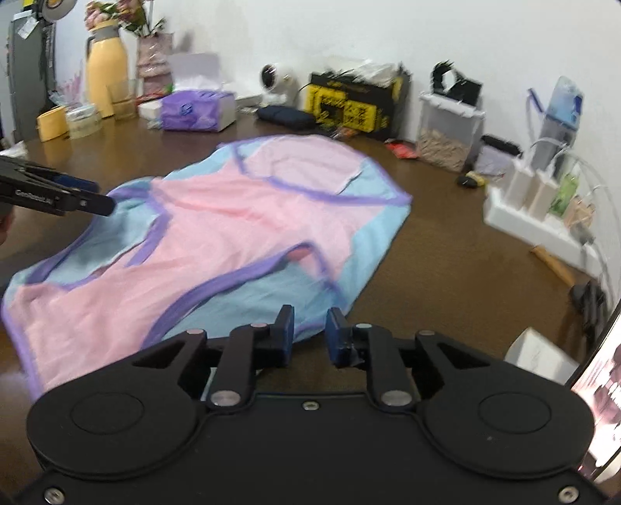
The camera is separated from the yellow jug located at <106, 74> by 59.4 centimeters.
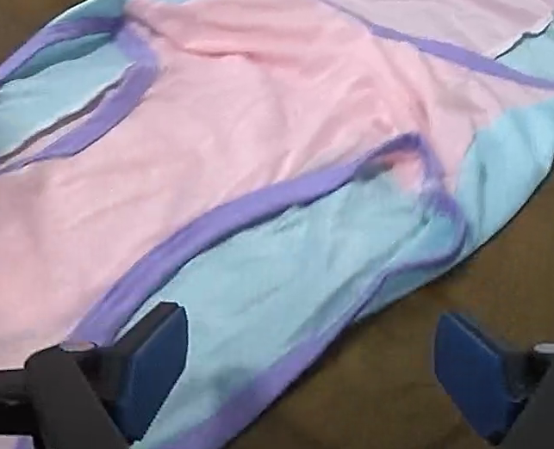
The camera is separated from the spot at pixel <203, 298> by 21.9 centimeters.
